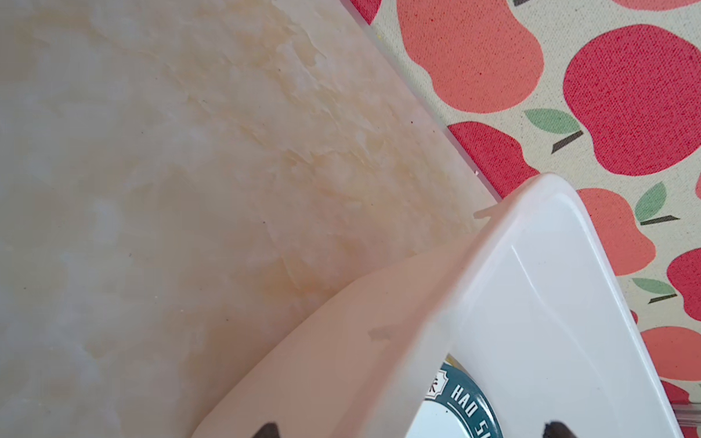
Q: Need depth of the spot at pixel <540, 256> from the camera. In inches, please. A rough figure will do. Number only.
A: 9
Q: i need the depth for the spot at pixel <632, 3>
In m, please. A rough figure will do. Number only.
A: 0.33
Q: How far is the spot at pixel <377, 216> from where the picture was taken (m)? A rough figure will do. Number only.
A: 0.36
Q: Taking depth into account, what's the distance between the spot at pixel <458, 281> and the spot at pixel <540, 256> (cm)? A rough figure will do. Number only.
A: 13
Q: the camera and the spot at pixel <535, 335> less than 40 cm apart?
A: yes
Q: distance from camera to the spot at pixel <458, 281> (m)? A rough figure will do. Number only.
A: 0.13
